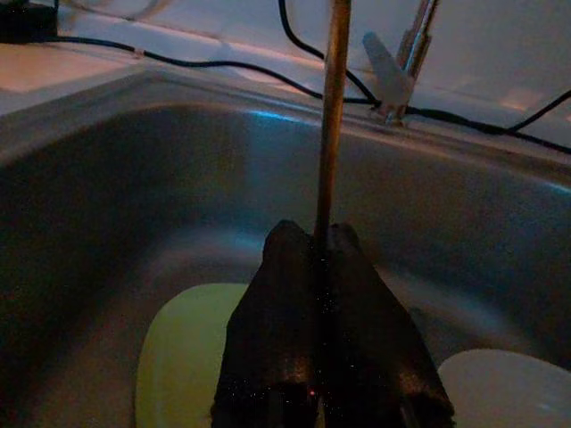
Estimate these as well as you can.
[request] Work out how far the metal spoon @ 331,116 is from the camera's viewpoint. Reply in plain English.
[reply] Along the camera's viewing axis, the metal spoon @ 331,116 is 7.5 centimetres out.
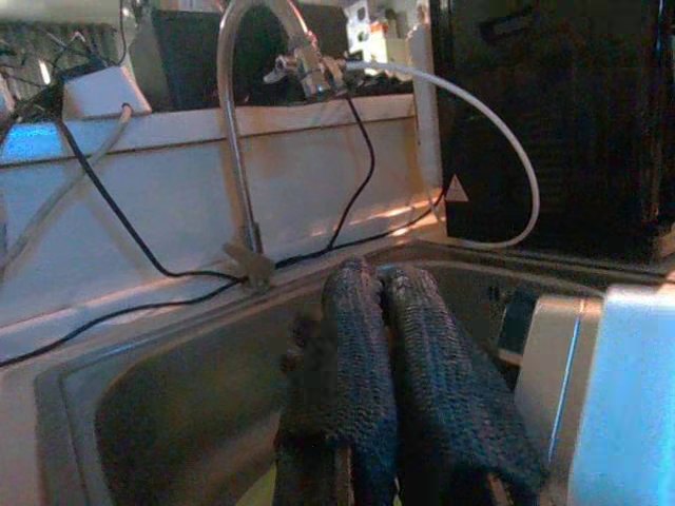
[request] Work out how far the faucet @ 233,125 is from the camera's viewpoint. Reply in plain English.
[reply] Along the camera's viewing axis, the faucet @ 233,125 is 50.3 centimetres out.
